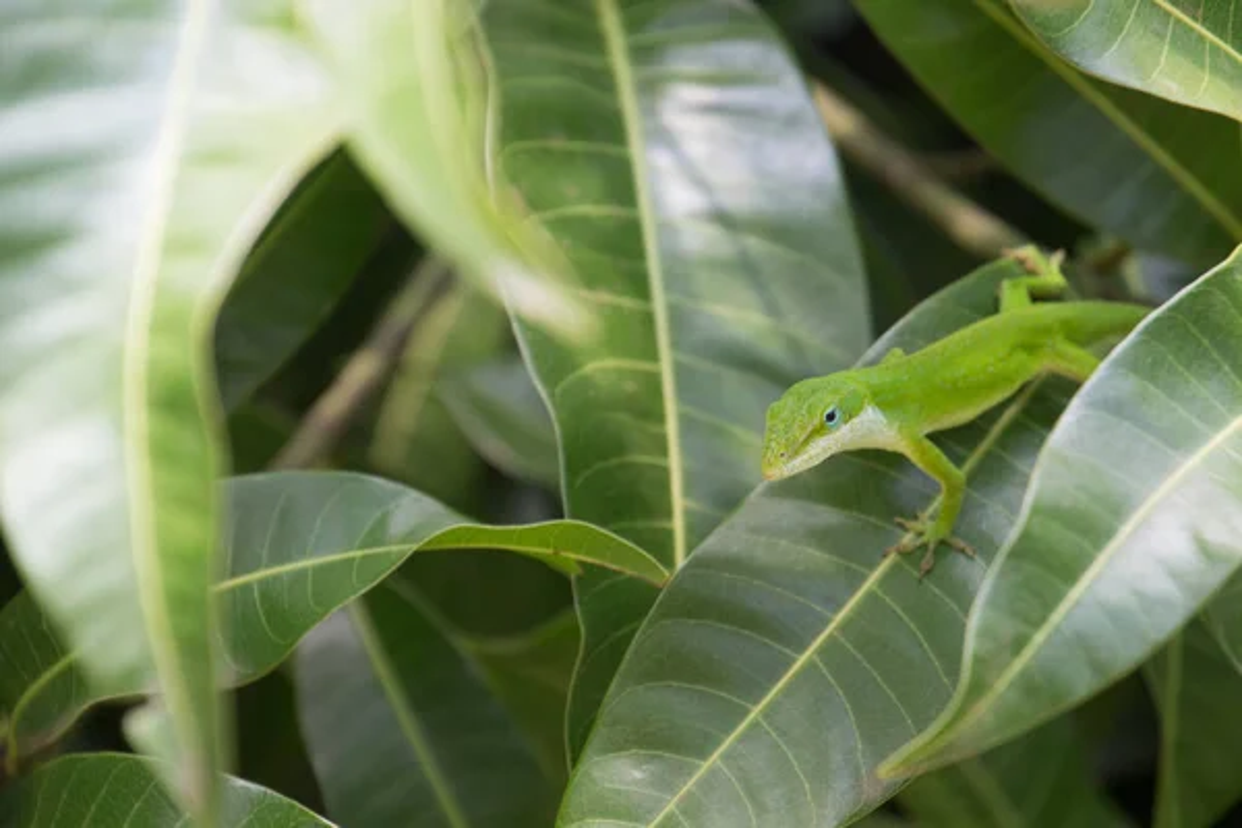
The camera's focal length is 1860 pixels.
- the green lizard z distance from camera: 281 millimetres
